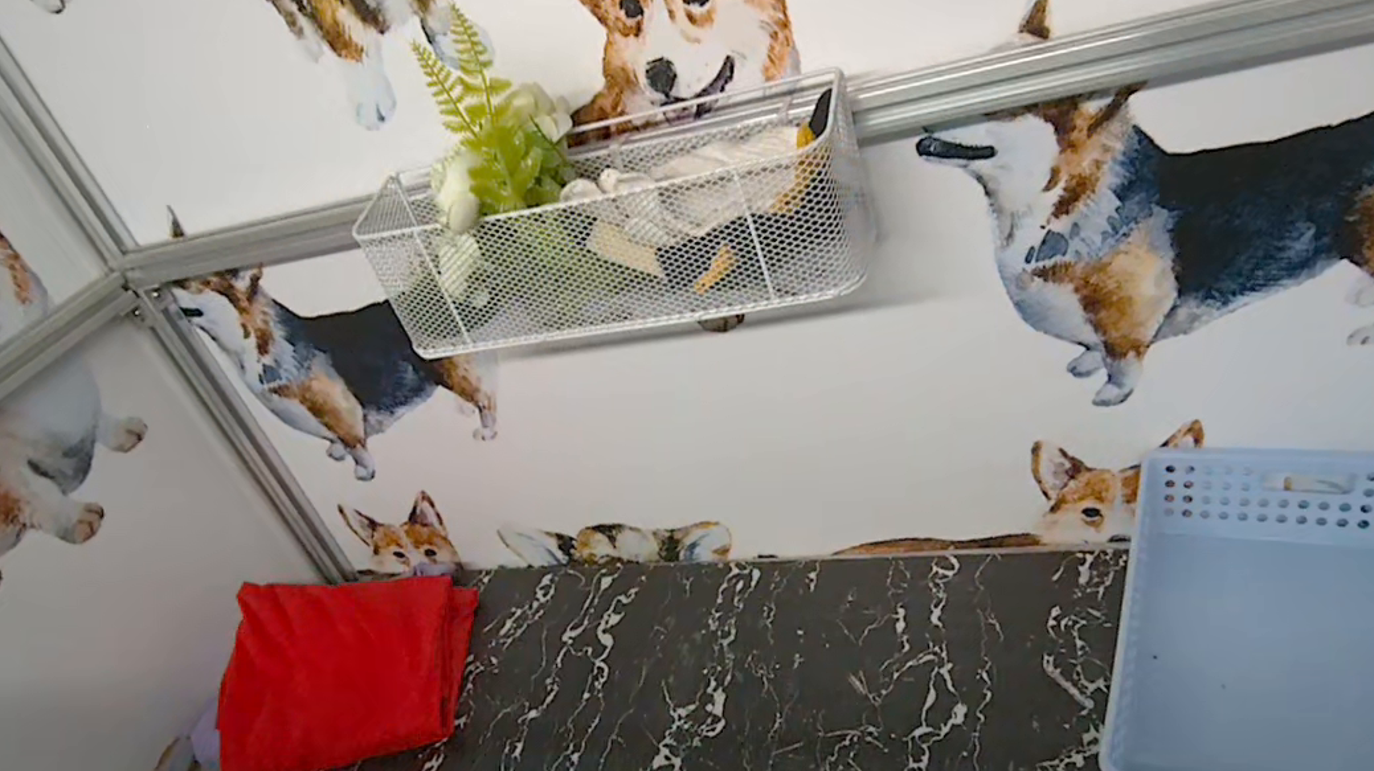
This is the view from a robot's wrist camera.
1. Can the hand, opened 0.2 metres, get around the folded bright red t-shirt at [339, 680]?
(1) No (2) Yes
1
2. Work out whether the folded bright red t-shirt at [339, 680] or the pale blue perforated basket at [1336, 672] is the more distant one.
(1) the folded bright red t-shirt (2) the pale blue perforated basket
1
